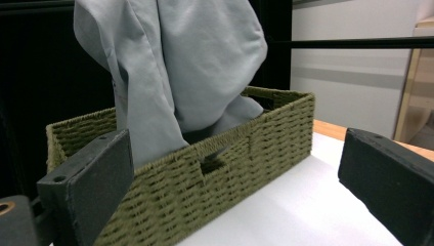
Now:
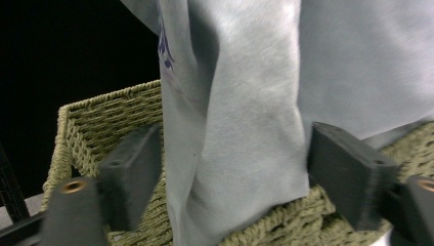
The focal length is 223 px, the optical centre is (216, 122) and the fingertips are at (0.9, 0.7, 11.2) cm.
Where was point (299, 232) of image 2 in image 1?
[186, 167]
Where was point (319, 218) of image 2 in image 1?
[197, 161]
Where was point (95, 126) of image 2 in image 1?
[72, 140]
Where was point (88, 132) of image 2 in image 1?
[66, 144]
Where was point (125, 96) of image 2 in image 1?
[95, 118]
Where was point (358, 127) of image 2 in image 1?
[205, 110]
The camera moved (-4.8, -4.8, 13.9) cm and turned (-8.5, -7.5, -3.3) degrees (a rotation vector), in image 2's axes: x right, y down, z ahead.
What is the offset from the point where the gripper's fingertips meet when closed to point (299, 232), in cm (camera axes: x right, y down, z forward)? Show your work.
In image 1: (186, 167)
Lens distortion: small
Corrected for the turn = (186, 167) rotated by (8.5, 7.5, 3.3) degrees = (214, 132)
Shift in y = 132 - 232 = -100 px
Pixels from centre = 132 - 122 = 10 px
Depth = (focal length · move down - pixels from centre · move ahead) / shift = (223 · (-4.8) - 10 · 13.9) / (-100) = (-1070.4 - 139) / (-100) = -1209.4 / (-100) = 12.1 cm
Right of the camera = (x - centre x) · depth / focal length = (299 - 216) · 12.1 / 223 = 4.5 cm
Down from the camera = (y - centre y) · depth / focal length = (232 - 122) · 12.1 / 223 = 6.0 cm
From the fingertips = (right, down, depth) - fingertips = (4.5, 6.0, 12.1) - (0.9, 0.7, 11.2) = (3.6, 5.3, 0.9) cm
Between the fingers? no
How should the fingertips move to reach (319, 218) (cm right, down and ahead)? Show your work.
In image 1: (197, 161)
Lens distortion: small
Corrected for the turn = (197, 161) rotated by (8.5, 7.5, 3.3) degrees = (225, 127)
Shift in x = 225 - 319 = -94 px
Pixels from centre = 225 - 216 = 9 px
Depth = (focal length · move right - pixels from centre · move ahead) / shift = (223 · (-4.8) - 9 · 13.9) / (-94) = (-1070.4 - 125.1) / (-94) = -1195.5 / (-94) = 12.7 cm
Right of the camera = (x - centre x) · depth / focal length = (319 - 216) · 12.7 / 223 = 5.9 cm
Down from the camera = (y - centre y) · depth / focal length = (218 - 122) · 12.7 / 223 = 5.5 cm
From the fingertips = (right, down, depth) - fingertips = (5.9, 5.5, 12.7) - (0.9, 0.7, 11.2) = (5.0, 4.8, 1.5) cm
Between the fingers? no
